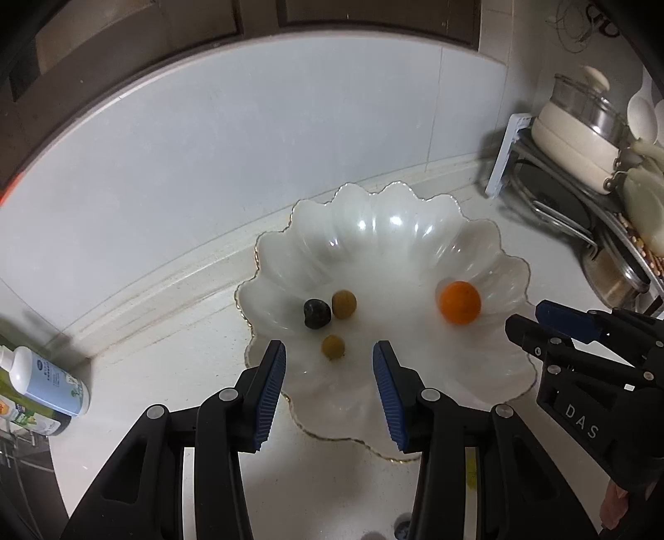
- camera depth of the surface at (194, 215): 22.9 cm
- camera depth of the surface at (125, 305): 24.1 cm
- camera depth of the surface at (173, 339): 26.2 cm
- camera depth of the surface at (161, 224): 21.3 cm
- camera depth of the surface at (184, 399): 22.1 cm
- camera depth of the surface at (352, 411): 18.6 cm
